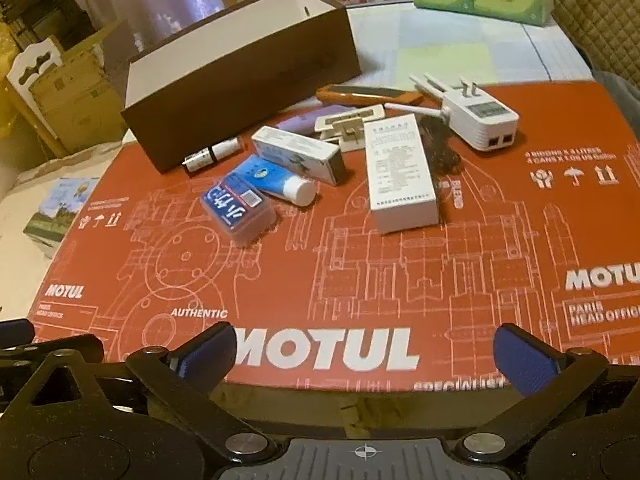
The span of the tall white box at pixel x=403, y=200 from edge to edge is 2.3 inches.
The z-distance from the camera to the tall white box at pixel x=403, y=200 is 14.2 inches.
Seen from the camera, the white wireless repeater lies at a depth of 16.1 inches.
